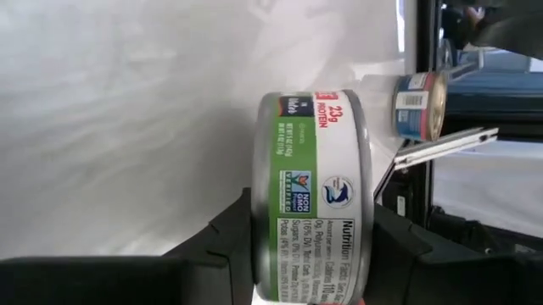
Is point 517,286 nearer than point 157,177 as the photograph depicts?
Yes

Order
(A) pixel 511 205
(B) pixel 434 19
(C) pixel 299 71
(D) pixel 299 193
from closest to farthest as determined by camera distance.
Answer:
(D) pixel 299 193
(C) pixel 299 71
(B) pixel 434 19
(A) pixel 511 205

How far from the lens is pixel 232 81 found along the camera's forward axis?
129 mm

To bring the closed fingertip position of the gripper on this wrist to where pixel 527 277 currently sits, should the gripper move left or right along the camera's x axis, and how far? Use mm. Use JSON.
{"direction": "right", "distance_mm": 23}

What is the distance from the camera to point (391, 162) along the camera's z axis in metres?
0.357

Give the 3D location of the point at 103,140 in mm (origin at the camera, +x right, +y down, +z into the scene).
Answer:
(-56, -5, 89)

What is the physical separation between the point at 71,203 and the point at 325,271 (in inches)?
3.12

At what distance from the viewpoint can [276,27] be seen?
0.148 m

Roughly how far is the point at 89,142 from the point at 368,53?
9.35 inches

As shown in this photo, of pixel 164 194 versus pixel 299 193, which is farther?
pixel 164 194

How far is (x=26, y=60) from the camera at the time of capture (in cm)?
7.2

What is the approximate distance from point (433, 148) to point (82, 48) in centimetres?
40.1

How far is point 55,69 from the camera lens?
7.7 centimetres

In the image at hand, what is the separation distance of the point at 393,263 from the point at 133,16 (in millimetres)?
108

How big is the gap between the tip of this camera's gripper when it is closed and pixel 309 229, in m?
0.036

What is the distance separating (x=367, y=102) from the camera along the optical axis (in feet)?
0.868

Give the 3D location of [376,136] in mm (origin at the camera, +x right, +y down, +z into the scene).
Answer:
(110, -20, 296)

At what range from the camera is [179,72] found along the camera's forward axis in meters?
0.107

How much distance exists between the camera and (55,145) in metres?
0.079

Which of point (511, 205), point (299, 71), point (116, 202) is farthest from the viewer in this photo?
point (511, 205)

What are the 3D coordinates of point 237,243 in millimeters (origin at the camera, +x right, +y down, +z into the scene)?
(-9, 21, 65)

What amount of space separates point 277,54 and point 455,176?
100.55 inches

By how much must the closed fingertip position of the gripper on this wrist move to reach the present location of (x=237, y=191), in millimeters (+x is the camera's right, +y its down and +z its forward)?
(-29, 0, 31)

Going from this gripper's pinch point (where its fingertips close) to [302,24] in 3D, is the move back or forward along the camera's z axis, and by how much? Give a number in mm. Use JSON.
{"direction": "forward", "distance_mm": 57}

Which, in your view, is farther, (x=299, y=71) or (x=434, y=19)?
(x=434, y=19)

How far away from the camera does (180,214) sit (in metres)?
0.116
